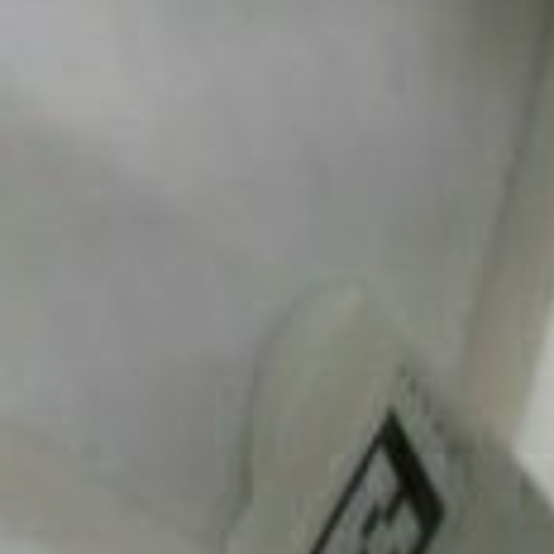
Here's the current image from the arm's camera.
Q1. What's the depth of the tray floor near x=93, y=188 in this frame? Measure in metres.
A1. That's 0.13 metres.

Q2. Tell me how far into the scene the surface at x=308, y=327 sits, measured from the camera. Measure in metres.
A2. Roughly 0.13 metres from the viewpoint.

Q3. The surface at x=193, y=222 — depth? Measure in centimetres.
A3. It's about 13 centimetres away.

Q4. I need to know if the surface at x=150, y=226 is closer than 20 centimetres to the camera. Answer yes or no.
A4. yes

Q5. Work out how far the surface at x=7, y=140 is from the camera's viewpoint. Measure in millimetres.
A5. The camera is 128 millimetres from the surface at x=7, y=140.

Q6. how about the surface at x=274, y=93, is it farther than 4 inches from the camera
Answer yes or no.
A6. yes

